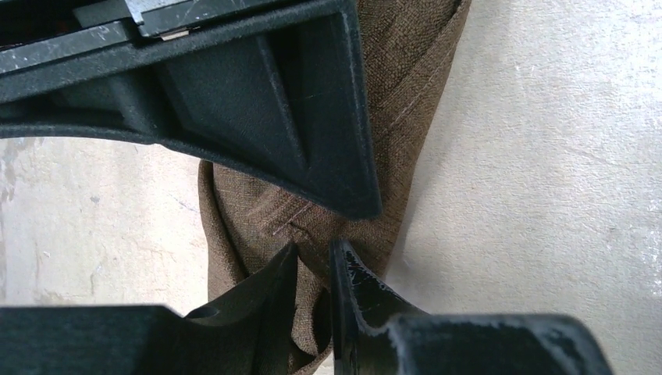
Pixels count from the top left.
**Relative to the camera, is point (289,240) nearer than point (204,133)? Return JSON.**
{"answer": false}

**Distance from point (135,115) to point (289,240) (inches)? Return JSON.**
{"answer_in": 3.3}

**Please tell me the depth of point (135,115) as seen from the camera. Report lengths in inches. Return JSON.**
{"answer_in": 3.4}

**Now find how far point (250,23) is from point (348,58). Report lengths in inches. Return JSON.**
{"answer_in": 1.0}

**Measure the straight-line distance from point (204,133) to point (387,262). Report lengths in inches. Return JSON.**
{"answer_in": 3.8}

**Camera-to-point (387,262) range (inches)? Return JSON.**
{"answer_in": 6.0}

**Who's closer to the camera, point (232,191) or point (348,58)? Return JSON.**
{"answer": "point (348,58)"}

